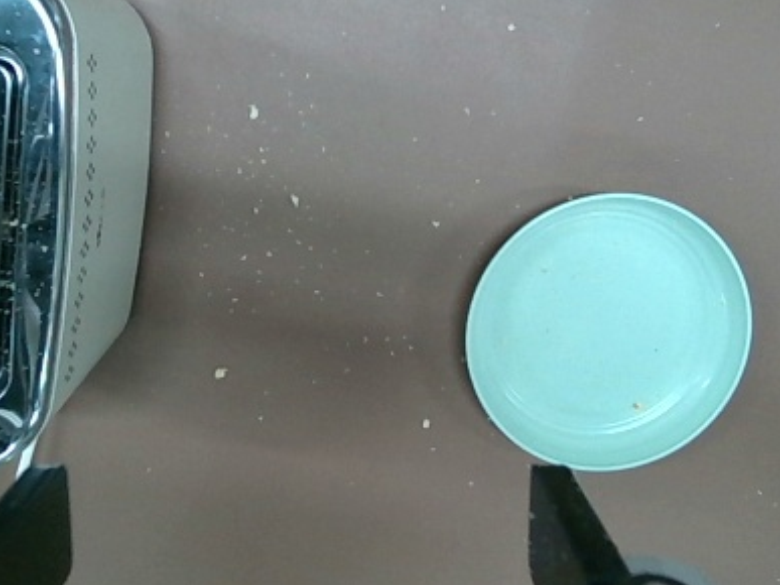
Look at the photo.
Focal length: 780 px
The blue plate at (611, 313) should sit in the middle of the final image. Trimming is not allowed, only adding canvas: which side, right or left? Right.
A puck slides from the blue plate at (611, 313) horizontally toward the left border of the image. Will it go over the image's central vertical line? Yes.
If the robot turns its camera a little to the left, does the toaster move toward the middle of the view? Yes.
